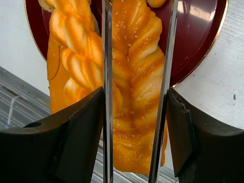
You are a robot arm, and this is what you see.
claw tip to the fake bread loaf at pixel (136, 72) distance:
0.085 m
